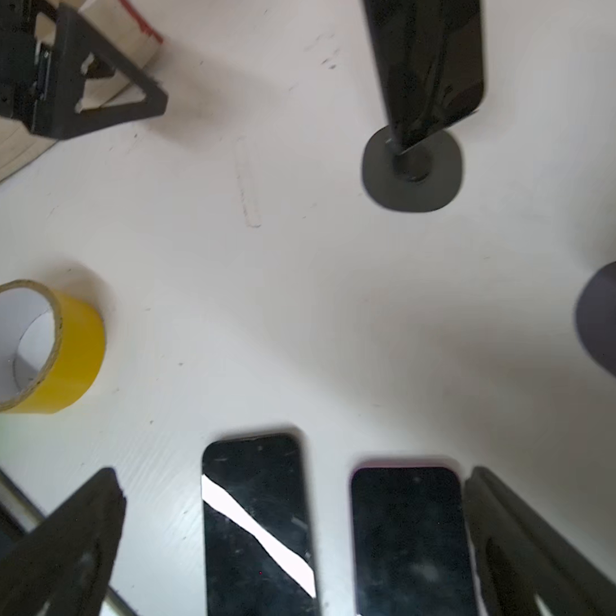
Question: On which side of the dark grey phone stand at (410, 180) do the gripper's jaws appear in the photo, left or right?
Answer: left

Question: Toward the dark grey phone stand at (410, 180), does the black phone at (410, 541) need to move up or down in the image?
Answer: up

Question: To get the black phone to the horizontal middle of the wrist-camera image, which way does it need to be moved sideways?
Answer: left

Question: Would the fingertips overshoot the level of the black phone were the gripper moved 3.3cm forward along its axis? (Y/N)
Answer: N

